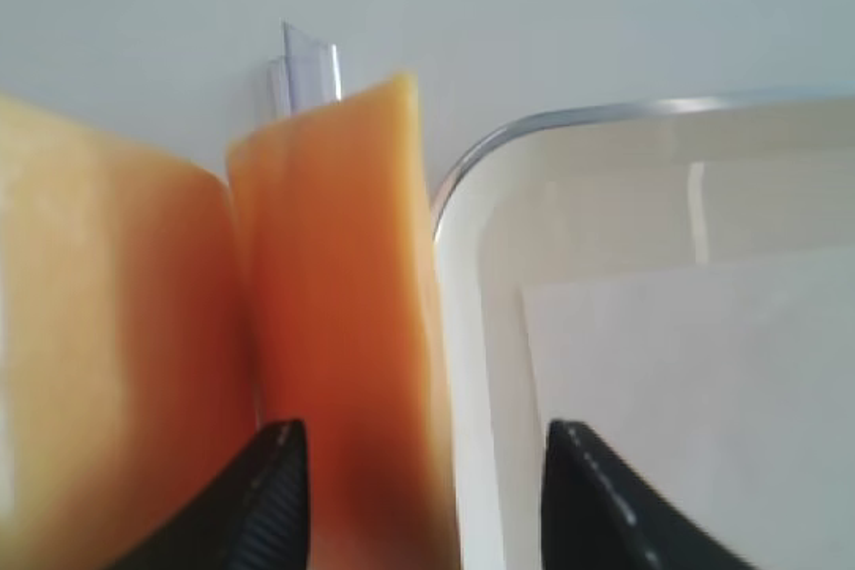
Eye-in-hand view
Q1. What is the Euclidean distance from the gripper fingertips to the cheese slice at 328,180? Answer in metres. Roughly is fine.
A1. Roughly 0.04 m.

